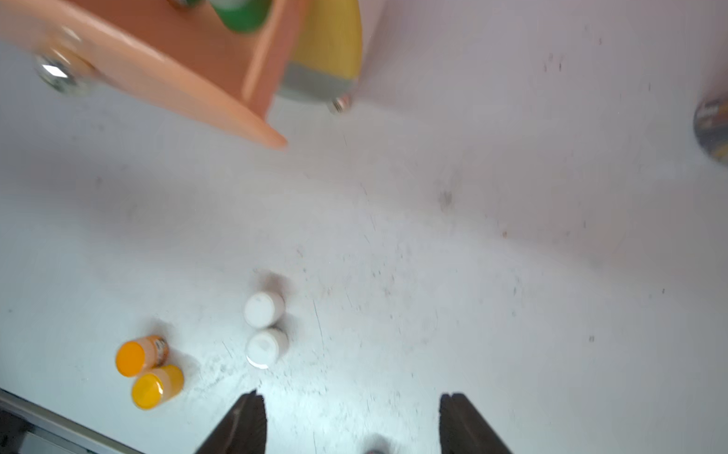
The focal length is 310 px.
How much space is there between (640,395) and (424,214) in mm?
269

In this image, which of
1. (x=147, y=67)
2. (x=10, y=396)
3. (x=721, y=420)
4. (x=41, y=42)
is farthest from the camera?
(x=10, y=396)

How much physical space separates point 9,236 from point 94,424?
233 mm

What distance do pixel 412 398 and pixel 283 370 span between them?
137 millimetres

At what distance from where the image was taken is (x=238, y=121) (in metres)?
0.17

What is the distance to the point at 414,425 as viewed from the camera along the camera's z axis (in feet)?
1.02

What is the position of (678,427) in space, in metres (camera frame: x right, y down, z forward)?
(0.304, 0.182, 0.304)

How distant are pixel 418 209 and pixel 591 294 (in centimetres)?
19.6

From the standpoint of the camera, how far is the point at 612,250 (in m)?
0.34

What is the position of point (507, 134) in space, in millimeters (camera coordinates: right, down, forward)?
(162, -97, 360)

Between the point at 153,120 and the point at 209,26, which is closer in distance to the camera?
the point at 209,26

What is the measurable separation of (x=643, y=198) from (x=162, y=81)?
44.3 cm

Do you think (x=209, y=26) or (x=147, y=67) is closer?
(x=147, y=67)

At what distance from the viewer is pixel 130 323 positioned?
0.34 metres

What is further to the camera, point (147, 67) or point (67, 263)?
point (67, 263)

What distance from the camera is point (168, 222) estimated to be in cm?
35.8

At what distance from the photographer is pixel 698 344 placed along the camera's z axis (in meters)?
0.32

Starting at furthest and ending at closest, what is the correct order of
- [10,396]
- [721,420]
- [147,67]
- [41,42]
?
[10,396] > [721,420] > [41,42] > [147,67]

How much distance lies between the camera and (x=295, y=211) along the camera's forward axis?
354 millimetres

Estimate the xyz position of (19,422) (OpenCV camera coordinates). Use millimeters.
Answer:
(-370, 196, 323)

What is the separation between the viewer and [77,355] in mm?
337

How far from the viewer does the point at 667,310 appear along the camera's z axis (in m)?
0.32

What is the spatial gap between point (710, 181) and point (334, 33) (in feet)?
1.37
